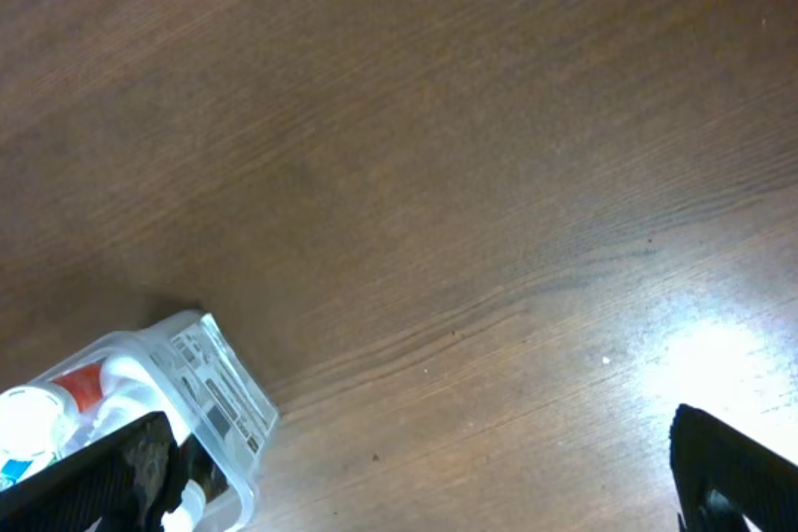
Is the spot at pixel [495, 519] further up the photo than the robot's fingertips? No.
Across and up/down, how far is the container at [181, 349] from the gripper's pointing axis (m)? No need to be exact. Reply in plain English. The gripper should go 0.13 meters left and 0.09 meters down.
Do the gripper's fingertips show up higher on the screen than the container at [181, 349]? No.
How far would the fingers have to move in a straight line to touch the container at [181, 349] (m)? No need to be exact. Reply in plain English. Around 0.23 meters to the container at [181, 349].
